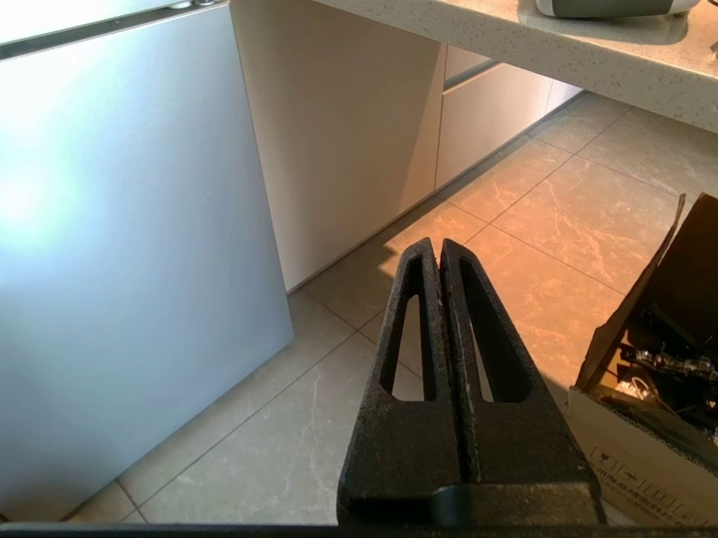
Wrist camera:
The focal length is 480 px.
From the lens, pixel (466, 190) is about 161.5 cm away.
By my estimate, pixel (55, 339) is 73.9 cm from the camera.
Measured from the camera, pixel (399, 191) is 133.0 cm away.
The range from the camera to pixel (50, 181) is 63.0 cm.
Pixel (307, 352) is at a depth of 118.4 cm.
Checking pixel (261, 436) against pixel (191, 72), the one with less depth is pixel (191, 72).
